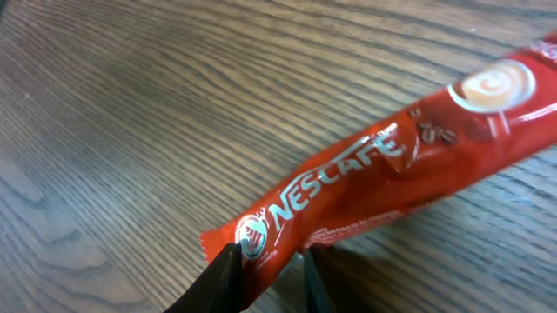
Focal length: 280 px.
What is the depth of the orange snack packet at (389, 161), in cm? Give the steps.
True size: about 2.8 cm
Opposite edges: (371, 126), (415, 210)
Apparent size = sqrt((415 - 371)^2 + (210 - 126)^2) = 95 px
Distance = focal length * true size / apparent size = 280 * 2.8 / 95 = 8.3 cm
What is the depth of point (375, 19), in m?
0.103
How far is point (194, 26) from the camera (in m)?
0.140
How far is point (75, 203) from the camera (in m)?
0.156
